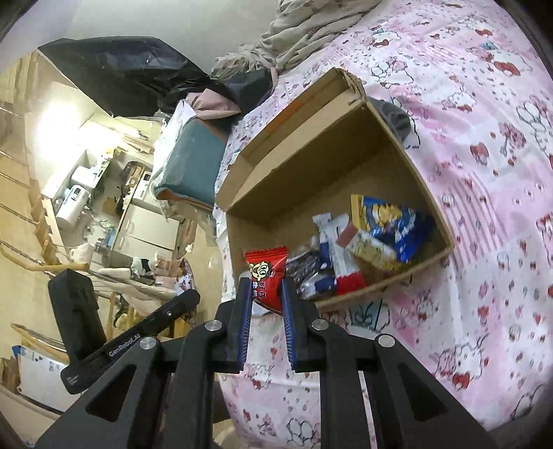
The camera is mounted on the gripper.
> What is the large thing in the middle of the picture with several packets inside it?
An open cardboard box
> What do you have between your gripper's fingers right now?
A small red packet is between the tips of my gripper's fingers.
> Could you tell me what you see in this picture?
A black gripper is over an open cardboard box of colourful packets on a floral cloth, with a cluttered room off to the left.
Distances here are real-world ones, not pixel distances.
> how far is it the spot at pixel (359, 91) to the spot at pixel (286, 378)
0.429 metres.
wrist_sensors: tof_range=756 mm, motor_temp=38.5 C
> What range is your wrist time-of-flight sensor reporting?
My time-of-flight sensor is reporting 756 mm.
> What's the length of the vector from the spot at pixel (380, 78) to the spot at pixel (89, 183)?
3.351 metres.
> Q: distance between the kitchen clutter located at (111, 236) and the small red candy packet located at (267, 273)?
2.725 metres.
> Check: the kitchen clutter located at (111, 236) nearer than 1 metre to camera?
No.
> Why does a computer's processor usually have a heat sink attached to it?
A heat sink draws heat away from the processor so it doesn't overheat.
